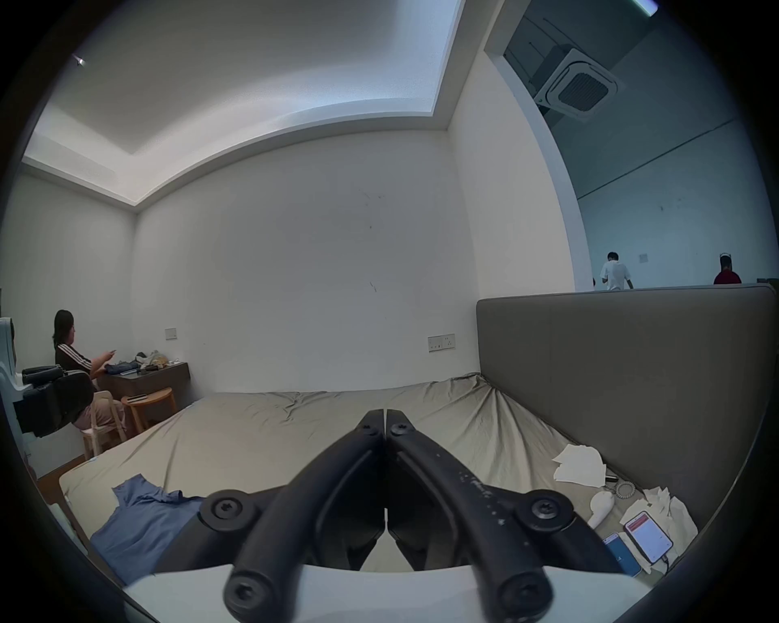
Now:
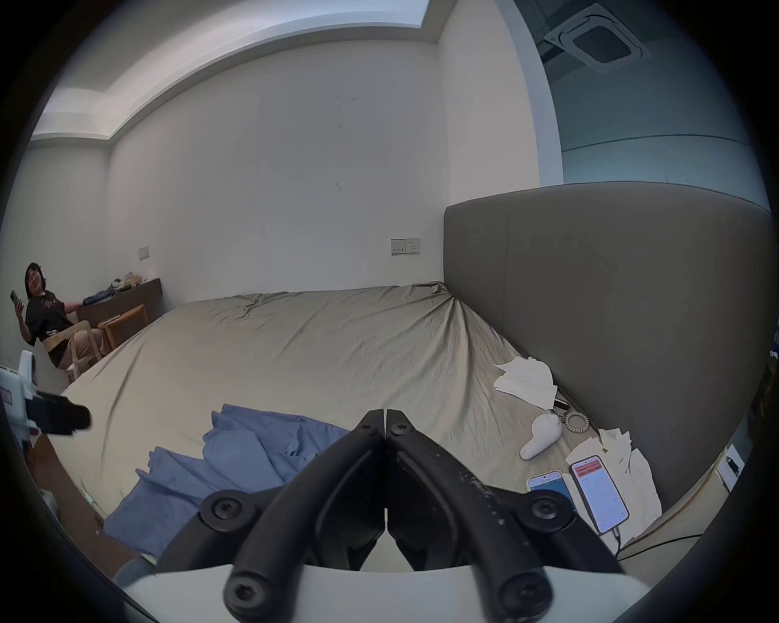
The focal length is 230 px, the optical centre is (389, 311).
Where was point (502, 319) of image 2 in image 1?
[549, 412]
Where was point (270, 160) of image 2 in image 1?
[303, 259]
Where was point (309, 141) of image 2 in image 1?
[341, 241]
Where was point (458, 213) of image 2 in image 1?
[492, 309]
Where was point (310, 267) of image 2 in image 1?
[349, 368]
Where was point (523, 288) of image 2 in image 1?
[569, 385]
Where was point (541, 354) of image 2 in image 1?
[591, 440]
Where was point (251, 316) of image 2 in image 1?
[295, 420]
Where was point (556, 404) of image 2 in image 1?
[607, 480]
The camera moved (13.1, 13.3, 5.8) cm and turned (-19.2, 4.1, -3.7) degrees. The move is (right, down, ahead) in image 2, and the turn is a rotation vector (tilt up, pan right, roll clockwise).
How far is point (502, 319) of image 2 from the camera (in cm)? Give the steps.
In image 1: (549, 412)
Lens distortion: too large to triangulate
Depth by eye ≈ 73.6 cm
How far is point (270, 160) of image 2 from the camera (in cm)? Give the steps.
In image 1: (303, 259)
Lens distortion: too large to triangulate
Depth by eye ≈ 111.3 cm
